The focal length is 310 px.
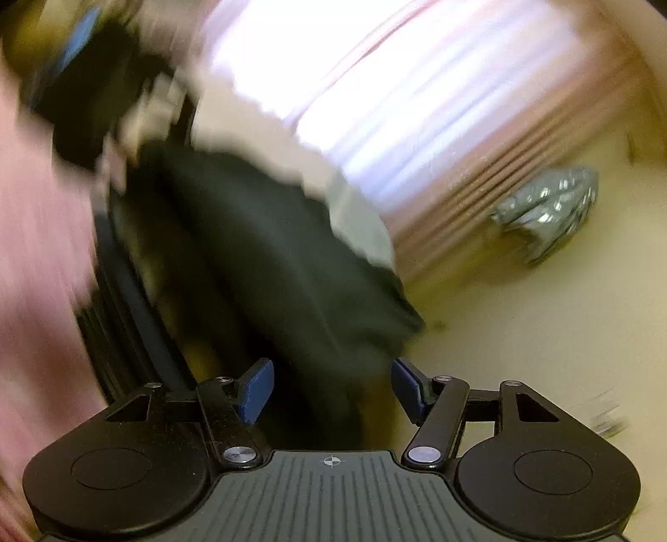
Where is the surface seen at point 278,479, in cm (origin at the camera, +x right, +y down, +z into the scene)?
(-1.0, 3.8, 4.8)

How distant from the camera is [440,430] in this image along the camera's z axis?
0.206ft

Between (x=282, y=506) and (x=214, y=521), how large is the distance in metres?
0.012

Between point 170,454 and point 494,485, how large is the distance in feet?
0.210

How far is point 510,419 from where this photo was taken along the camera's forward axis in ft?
0.206

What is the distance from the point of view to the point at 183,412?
78 mm

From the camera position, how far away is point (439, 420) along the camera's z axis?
0.067m

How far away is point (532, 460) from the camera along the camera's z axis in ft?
0.151

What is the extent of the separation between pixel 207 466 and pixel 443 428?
53mm

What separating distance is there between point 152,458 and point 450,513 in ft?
0.188

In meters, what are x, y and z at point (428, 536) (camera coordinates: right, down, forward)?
(0.015, 0.040, 0.033)

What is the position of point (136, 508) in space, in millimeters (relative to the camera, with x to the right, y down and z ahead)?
(-33, 39, 33)

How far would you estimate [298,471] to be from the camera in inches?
1.99

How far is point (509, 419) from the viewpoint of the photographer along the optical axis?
0.206 feet

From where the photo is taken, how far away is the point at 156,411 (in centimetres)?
6.7

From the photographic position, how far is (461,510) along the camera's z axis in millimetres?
38
